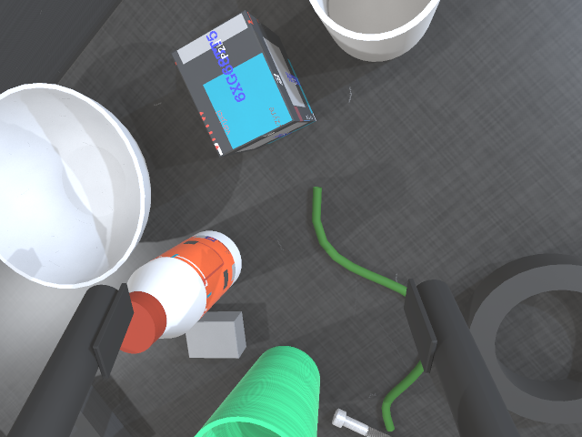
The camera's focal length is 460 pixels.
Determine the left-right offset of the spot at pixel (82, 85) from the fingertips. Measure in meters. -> 0.145 meters left
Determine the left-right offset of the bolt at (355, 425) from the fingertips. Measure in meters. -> 0.058 meters right
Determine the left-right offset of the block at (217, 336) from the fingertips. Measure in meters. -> 0.045 meters left
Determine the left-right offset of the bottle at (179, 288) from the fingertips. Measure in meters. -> 0.054 meters left
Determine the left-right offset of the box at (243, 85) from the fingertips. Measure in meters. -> 0.015 meters left
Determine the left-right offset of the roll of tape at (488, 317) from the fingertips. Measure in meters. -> 0.137 meters right
